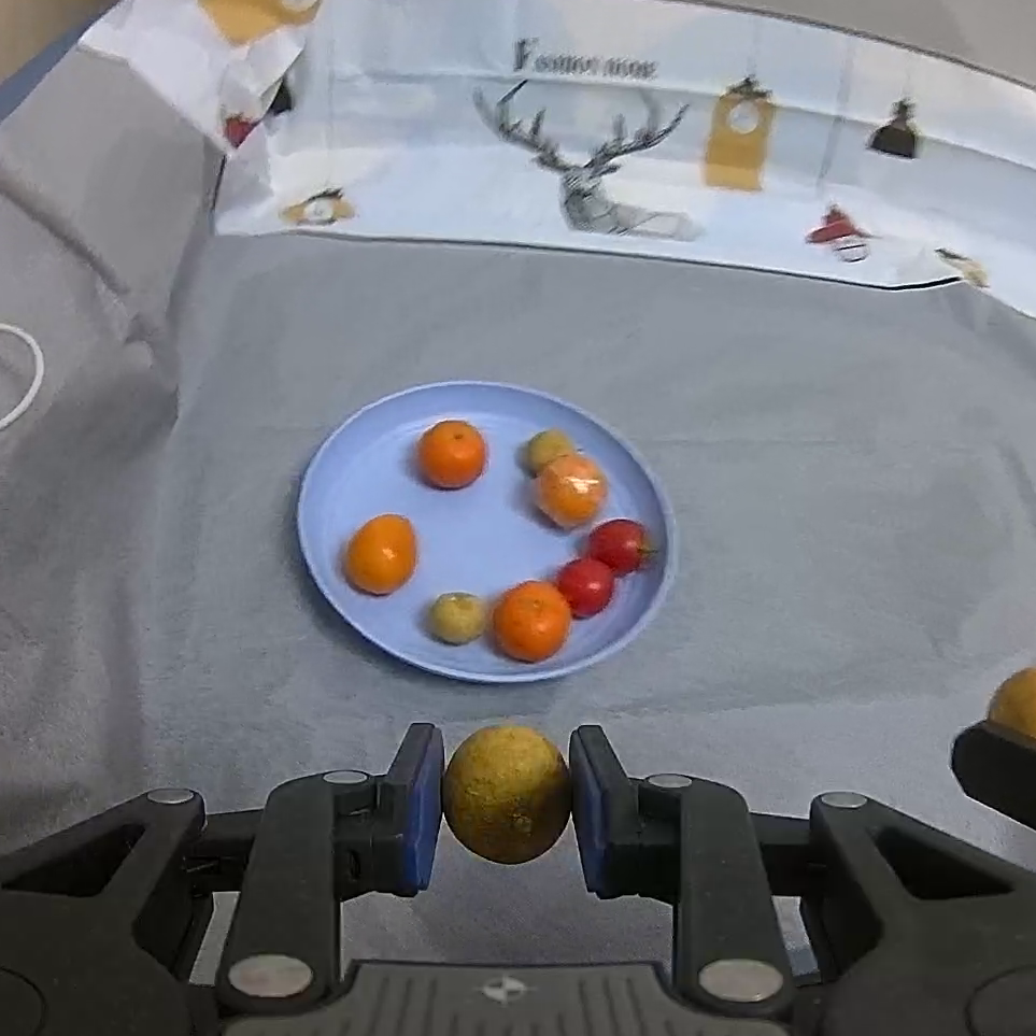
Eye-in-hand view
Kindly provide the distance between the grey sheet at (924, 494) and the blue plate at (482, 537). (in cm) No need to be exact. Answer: 30
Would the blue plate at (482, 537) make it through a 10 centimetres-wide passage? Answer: Nope
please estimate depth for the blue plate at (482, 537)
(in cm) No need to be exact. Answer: 41
